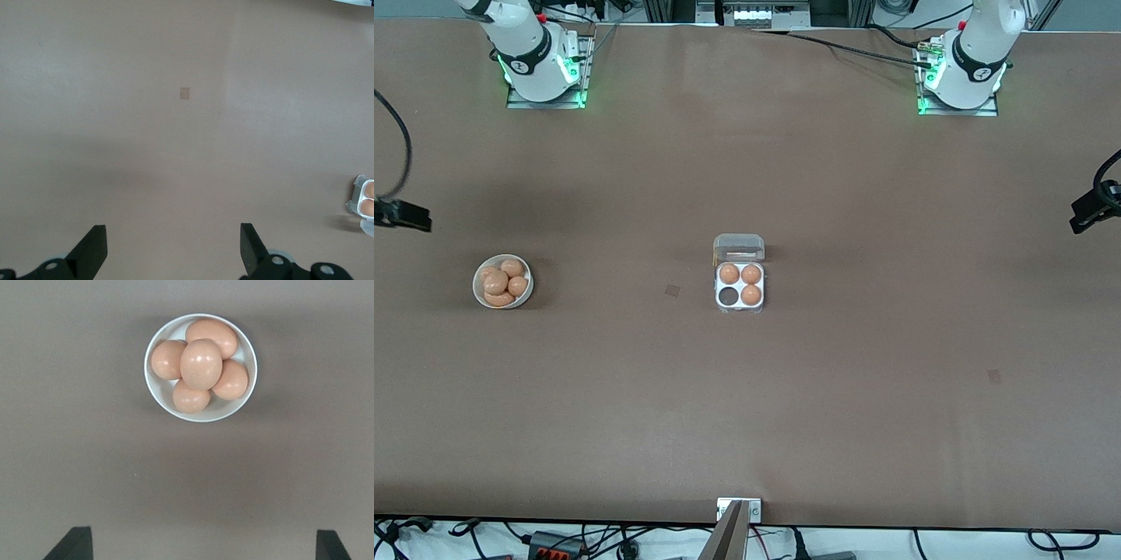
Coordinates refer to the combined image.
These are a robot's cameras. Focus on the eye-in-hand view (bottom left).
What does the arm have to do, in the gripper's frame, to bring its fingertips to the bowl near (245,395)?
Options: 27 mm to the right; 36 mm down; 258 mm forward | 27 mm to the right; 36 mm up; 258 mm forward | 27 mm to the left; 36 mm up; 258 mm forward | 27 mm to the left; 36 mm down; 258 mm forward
27 mm to the right; 36 mm up; 258 mm forward

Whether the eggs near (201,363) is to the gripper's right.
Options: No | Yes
No

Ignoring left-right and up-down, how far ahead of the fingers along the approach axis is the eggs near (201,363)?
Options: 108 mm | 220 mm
220 mm

